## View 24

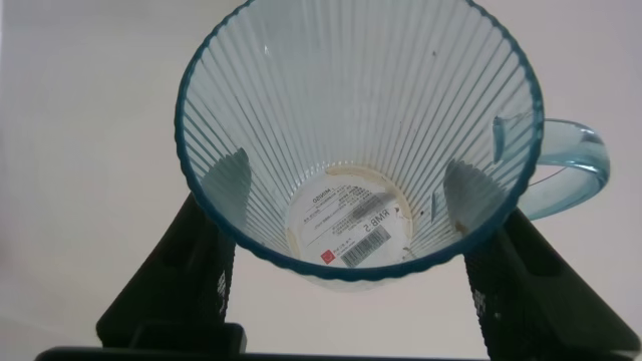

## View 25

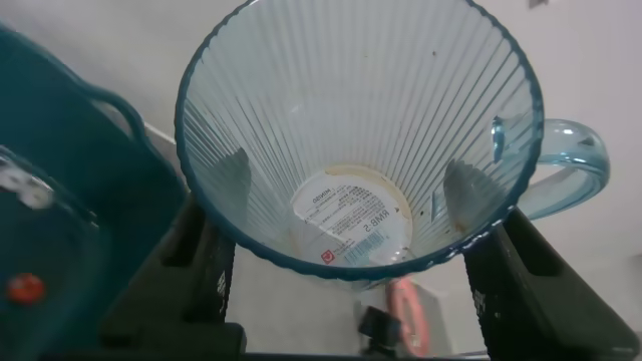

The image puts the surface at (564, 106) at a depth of 434 mm.
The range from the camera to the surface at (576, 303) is 69 mm.
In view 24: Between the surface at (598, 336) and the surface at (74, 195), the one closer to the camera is the surface at (598, 336).
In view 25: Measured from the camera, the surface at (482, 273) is 93 mm away.
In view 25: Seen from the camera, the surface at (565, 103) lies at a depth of 431 mm.
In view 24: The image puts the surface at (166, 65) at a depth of 294 mm.
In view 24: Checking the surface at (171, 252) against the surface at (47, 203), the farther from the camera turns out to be the surface at (47, 203).
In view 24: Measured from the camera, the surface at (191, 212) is 92 mm away.
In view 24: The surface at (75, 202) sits 383 mm from the camera.
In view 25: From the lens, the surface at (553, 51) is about 363 mm away.
